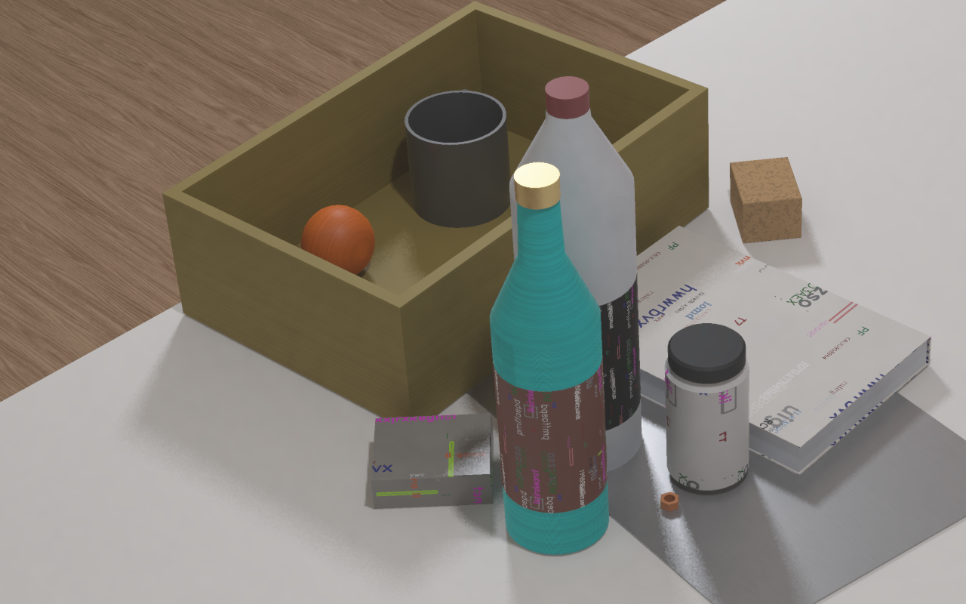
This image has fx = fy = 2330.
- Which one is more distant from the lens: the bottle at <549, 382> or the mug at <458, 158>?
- The mug
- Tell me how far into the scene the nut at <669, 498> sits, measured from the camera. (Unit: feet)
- Roughly 5.6 ft
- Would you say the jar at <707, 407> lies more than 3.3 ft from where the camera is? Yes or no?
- Yes
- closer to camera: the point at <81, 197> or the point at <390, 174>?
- The point at <390, 174>
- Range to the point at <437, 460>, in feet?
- Roughly 5.6 ft
